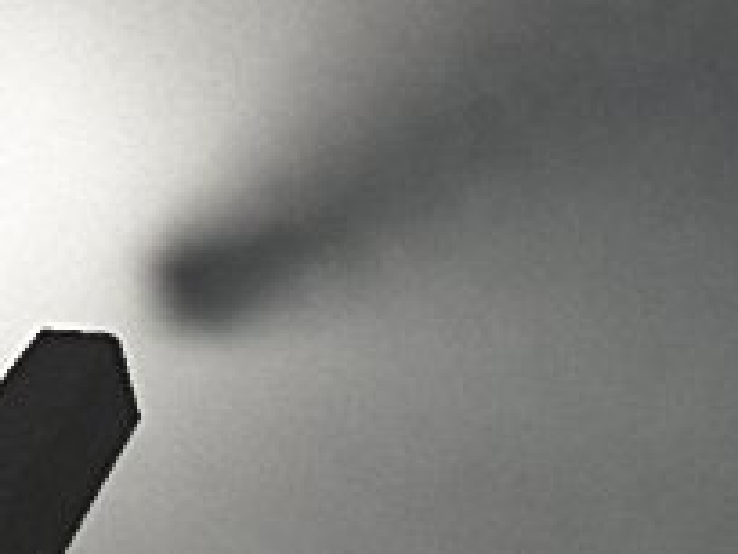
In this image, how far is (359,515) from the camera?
0.375 feet

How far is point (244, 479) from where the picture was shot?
11.5 cm

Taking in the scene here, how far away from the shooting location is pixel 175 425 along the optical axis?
114mm

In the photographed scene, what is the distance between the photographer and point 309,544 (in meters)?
0.12

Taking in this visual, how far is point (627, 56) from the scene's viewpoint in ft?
0.27
